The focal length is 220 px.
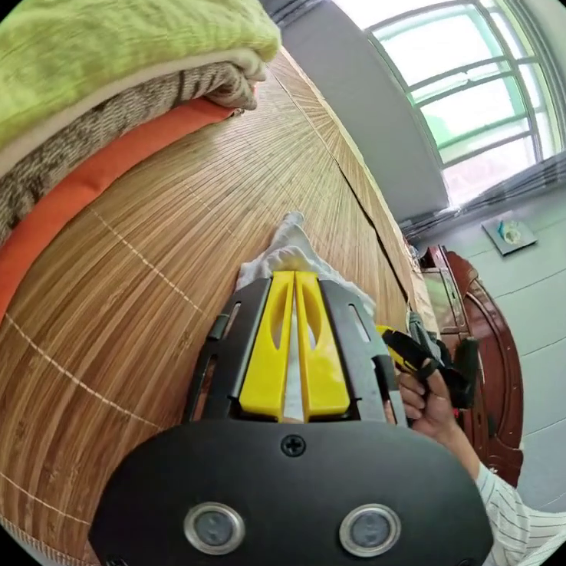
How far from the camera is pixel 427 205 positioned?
2.536 m

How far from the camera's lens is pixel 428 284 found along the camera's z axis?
6.939 feet

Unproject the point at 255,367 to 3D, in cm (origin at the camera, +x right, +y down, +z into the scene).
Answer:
(-1.0, 3.0, 7.4)

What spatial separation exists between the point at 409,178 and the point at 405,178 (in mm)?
65

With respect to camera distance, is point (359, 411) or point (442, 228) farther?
point (442, 228)

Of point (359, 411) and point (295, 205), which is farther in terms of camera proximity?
point (295, 205)

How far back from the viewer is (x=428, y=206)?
2.549 meters

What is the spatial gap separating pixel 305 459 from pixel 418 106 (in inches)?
124.22

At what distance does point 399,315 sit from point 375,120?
2.393m

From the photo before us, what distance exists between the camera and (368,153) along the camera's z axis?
2267 mm

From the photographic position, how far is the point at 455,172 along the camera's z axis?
7.144ft

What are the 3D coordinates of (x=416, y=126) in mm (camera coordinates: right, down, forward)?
(1570, -1858, 1876)

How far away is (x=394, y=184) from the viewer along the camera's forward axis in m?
2.458

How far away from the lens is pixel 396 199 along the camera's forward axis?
2.591 meters

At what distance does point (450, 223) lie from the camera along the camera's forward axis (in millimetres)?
2495

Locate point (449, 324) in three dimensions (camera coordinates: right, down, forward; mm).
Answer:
(1591, 409, 1686)

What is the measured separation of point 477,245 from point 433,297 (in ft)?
3.853

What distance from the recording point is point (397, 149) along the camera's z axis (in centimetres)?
213.5

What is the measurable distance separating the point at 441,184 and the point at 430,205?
1.161 feet

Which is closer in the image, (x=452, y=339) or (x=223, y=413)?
(x=223, y=413)

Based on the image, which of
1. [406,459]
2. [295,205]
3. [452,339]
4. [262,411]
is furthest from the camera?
[452,339]

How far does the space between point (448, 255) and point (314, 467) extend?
10.174 ft

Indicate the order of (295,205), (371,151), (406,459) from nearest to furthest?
(406,459) → (295,205) → (371,151)
